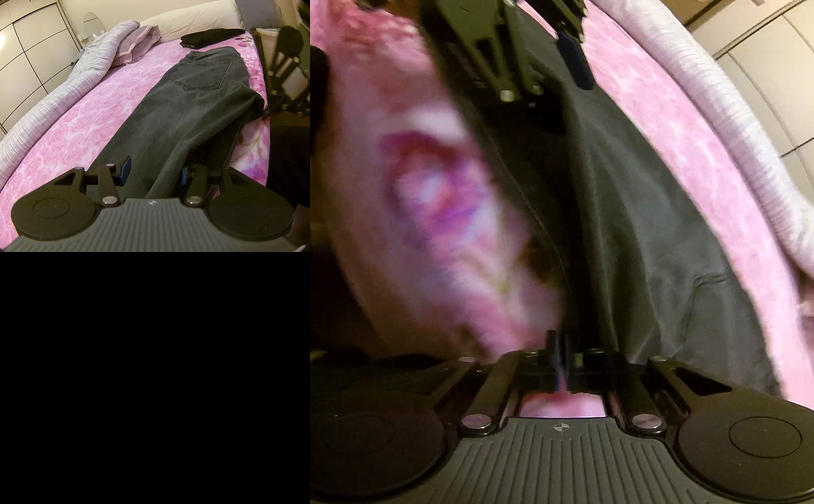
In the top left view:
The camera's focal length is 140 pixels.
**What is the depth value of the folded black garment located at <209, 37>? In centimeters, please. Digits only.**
59.8

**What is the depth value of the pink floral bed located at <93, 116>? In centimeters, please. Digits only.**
47.9

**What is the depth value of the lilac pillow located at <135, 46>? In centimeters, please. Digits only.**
91.1

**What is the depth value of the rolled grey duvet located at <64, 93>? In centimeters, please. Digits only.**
66.7

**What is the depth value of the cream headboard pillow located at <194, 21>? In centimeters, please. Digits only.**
84.6

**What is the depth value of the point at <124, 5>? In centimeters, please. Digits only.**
121.2

